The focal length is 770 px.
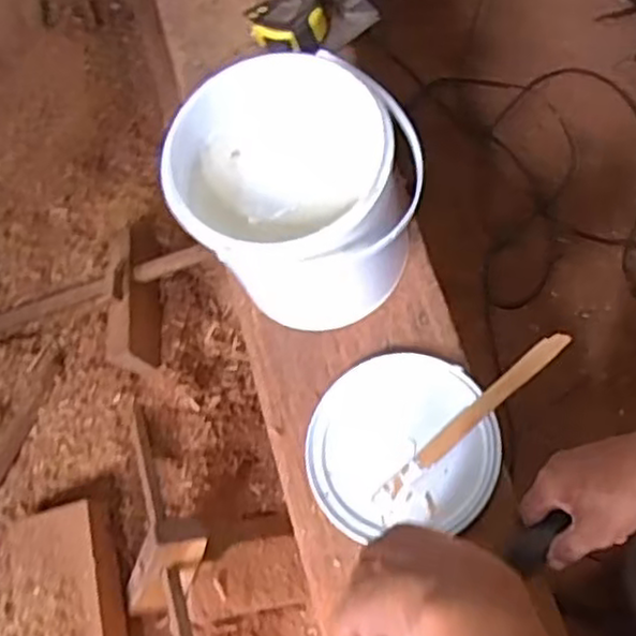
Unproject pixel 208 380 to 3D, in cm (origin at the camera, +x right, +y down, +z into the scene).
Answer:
(-12.9, 7.5, 94.2)

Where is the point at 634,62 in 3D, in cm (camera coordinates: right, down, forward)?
(70.6, -57.1, 166.2)

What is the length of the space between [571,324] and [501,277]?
0.16m

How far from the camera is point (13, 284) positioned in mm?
1026

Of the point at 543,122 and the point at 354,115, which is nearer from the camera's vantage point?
the point at 354,115

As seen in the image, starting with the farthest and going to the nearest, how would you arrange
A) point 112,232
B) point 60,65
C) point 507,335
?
1. point 507,335
2. point 60,65
3. point 112,232

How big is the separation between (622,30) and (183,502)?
147.3 centimetres

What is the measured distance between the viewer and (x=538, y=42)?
1.70m

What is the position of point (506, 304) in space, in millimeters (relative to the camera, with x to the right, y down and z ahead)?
(370, -27, 1474)

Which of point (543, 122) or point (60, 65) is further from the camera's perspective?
point (543, 122)

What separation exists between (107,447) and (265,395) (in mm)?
240

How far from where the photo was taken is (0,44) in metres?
1.23

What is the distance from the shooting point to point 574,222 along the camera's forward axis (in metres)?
1.52

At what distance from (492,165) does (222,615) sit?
42.60 inches

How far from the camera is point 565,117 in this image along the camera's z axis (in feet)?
5.27

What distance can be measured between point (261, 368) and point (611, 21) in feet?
4.63

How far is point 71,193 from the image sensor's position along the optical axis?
41.31 inches

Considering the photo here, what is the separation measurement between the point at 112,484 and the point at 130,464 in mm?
28

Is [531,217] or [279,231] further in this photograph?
[531,217]

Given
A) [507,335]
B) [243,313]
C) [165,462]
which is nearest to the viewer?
[243,313]

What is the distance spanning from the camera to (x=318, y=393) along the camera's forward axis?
74.2 cm

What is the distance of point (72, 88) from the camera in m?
1.12

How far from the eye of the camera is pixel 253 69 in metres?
0.65
